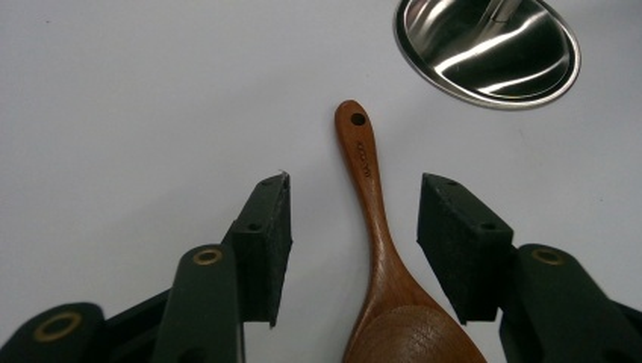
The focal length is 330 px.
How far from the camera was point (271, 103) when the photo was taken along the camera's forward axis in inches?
8.73

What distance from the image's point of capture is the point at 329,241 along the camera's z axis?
18.4cm

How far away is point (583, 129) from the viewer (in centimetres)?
22.6

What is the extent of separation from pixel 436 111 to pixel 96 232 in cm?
22.3

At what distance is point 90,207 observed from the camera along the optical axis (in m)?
0.185

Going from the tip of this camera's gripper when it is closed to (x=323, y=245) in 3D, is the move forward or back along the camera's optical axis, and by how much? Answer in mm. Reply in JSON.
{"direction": "forward", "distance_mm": 69}

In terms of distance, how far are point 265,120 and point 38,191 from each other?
13.7 centimetres

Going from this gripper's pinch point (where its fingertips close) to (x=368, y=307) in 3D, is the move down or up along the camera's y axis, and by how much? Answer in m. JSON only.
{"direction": "down", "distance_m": 0.054}

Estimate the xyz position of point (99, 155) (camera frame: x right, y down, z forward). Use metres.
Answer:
(-0.135, -0.016, 0.199)

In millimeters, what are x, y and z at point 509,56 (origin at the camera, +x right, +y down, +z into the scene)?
(141, -94, 245)

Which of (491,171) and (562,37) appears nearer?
(491,171)

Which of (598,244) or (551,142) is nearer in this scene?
(598,244)

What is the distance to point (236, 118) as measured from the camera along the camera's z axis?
21.5 centimetres

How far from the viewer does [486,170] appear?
8.21 inches

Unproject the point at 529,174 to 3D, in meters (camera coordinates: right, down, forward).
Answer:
(0.133, -0.005, 0.209)

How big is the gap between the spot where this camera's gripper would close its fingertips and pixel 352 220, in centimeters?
7.8

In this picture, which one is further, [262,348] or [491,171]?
[491,171]

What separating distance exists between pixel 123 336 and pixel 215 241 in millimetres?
120

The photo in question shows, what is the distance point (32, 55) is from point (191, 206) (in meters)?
0.170

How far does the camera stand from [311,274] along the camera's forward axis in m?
0.176

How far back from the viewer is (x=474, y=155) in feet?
0.699

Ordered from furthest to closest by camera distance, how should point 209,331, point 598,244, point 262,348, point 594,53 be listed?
point 594,53
point 598,244
point 262,348
point 209,331

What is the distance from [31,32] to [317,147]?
229mm

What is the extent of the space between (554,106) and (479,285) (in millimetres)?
221

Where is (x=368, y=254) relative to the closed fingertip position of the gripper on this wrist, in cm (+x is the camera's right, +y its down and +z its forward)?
(1.7, 3.3, 6.8)

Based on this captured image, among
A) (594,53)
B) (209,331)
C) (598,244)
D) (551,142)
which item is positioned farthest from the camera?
(594,53)

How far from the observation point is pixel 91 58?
231 mm
